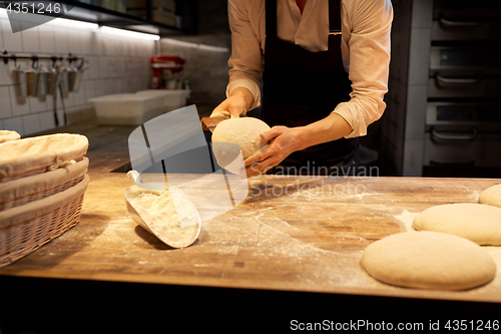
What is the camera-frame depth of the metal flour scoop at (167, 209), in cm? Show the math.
Opposite edges: (127, 175), (200, 227)
Physical span across the line of sight ≈ 21.4 cm
Span in pixels = sqrt((200 - 127)^2 + (227 - 175)^2) = 90 px
Focal length ≈ 390 px
Distance from the camera = focal length * physical span / span in pixels = 390 * 21.4 / 90 = 92.7 cm
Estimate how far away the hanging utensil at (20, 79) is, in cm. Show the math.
Opposite edges: (20, 64), (22, 97)
Physical span across the line of sight ≈ 18.4 cm
Span in pixels = sqrt((22 - 20)^2 + (97 - 64)^2) = 33 px
Distance from the camera = focal length * physical span / span in pixels = 390 * 18.4 / 33 = 217.5 cm
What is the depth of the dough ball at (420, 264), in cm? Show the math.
Opposite edges: (361, 257), (496, 265)
Physical span across the line of sight ≈ 24.8 cm
Span in pixels = sqrt((496 - 361)^2 + (265 - 257)^2) = 135 px
Distance from the camera = focal length * physical span / span in pixels = 390 * 24.8 / 135 = 71.6 cm
